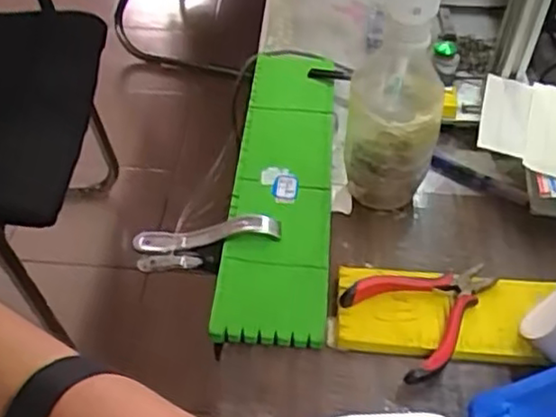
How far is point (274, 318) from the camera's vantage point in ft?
1.586

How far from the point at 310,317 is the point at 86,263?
1112mm

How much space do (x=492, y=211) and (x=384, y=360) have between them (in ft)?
0.640

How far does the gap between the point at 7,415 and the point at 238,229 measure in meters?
0.255

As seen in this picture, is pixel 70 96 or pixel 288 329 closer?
pixel 288 329

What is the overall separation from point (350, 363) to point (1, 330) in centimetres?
23.2

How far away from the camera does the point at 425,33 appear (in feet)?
1.578

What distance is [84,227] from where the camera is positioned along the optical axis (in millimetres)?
1618

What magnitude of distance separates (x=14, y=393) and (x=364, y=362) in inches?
9.38

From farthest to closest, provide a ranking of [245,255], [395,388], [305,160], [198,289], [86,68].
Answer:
[198,289] → [86,68] → [305,160] → [245,255] → [395,388]

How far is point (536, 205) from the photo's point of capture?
59.0cm

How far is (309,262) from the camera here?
1.731ft

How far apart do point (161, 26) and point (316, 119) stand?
7.147 feet

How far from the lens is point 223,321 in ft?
1.577

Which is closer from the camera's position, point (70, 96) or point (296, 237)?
point (296, 237)

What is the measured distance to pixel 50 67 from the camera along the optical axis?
1.308 metres

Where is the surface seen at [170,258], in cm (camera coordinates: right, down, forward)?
(-8.9, 4.2, 56.5)

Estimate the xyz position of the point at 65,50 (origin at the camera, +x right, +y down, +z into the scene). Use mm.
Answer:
(-398, -295, 1285)

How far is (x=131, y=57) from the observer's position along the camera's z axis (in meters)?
2.207

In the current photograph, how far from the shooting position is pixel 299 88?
2.329ft

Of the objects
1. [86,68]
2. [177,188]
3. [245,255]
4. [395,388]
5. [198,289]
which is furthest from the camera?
[177,188]

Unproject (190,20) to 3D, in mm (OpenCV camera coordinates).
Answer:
(-341, -735, 2682)

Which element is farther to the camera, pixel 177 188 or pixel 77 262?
pixel 177 188
